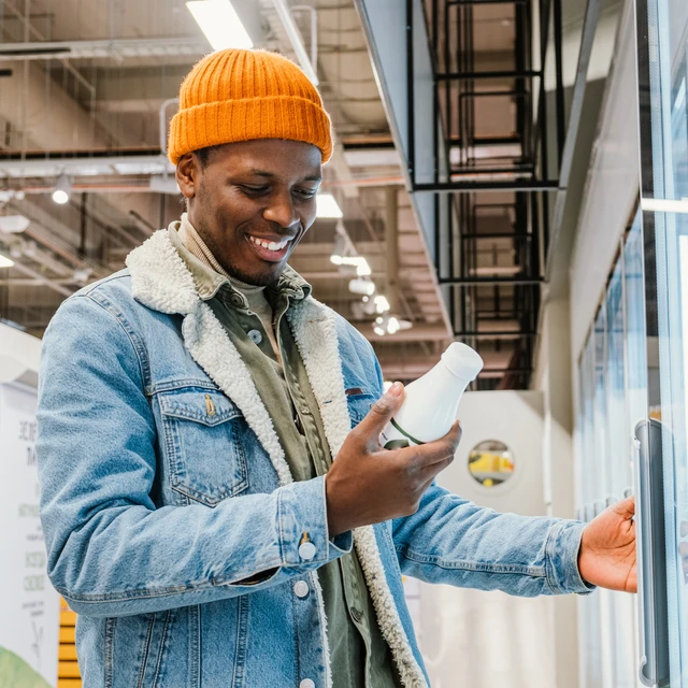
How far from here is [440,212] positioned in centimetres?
653

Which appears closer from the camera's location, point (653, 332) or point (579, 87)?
point (653, 332)

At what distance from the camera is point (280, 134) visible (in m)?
1.42

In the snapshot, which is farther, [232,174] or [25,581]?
[25,581]

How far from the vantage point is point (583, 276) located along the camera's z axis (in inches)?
230

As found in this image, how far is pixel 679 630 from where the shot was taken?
1.27 metres

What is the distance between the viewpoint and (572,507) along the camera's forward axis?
24.9ft

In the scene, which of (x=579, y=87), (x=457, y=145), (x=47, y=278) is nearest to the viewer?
(x=579, y=87)

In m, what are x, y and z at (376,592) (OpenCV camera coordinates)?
(0.05, 0.34, 1.40)

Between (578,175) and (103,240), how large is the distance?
8174 millimetres

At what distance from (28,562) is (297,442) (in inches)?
163

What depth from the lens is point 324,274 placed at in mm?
14047

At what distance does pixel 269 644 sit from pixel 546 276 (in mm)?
5751

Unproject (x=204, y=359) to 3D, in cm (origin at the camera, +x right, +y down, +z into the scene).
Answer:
(-19, 2, 135)

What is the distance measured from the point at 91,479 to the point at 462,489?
713 cm

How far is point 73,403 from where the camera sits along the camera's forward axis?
1214 mm

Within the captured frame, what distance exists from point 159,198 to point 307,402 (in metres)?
10.5

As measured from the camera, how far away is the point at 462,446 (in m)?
8.16

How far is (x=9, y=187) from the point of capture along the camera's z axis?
10.2 m

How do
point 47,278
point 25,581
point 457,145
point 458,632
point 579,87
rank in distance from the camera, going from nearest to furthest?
point 579,87
point 25,581
point 458,632
point 457,145
point 47,278

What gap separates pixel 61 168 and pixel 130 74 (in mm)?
1118

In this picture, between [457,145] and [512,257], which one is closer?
[457,145]

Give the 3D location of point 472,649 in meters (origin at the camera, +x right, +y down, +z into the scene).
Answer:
(0.92, 2.18, 7.27)
